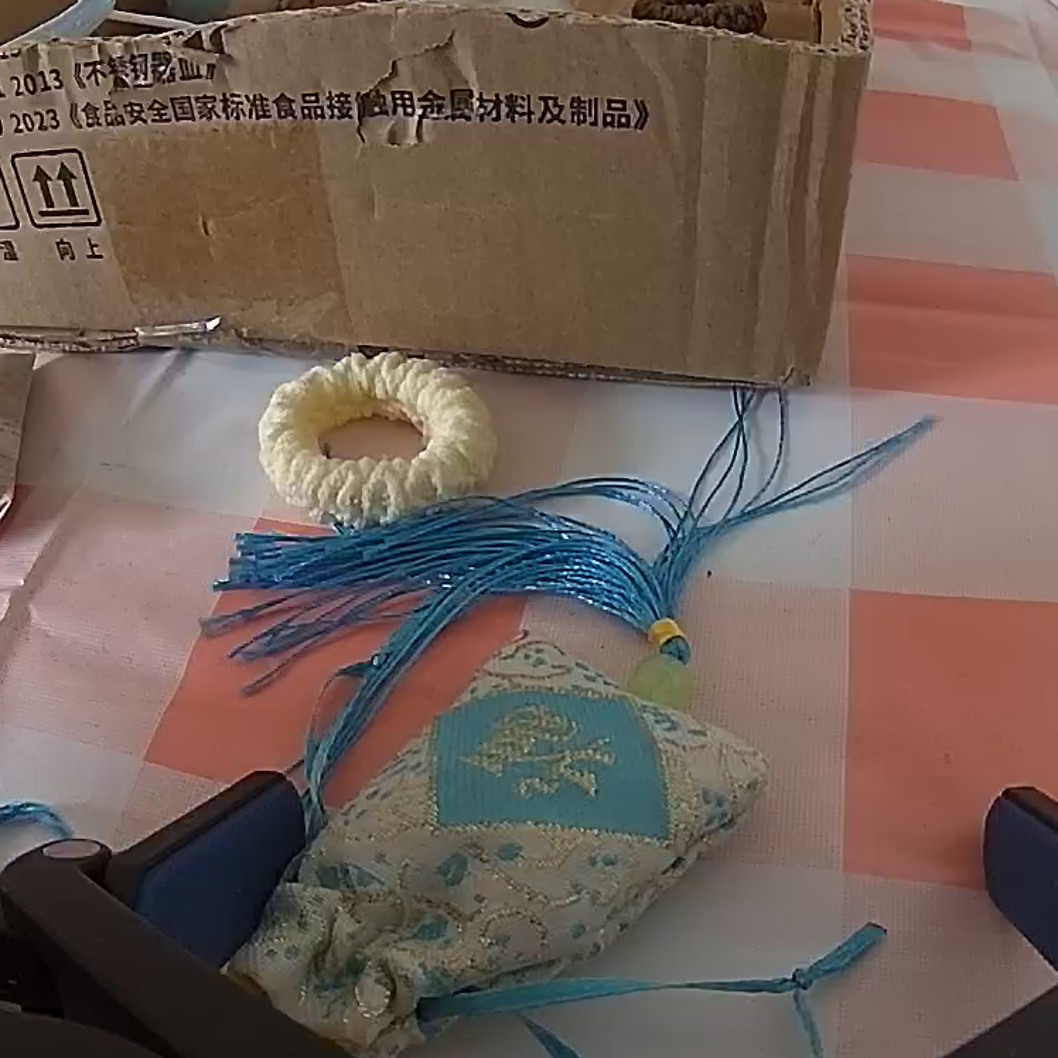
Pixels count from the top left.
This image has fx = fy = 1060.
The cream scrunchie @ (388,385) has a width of 0.043 meters.
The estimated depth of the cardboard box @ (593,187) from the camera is 0.184 meters.
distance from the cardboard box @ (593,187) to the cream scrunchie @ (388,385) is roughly 0.057 meters
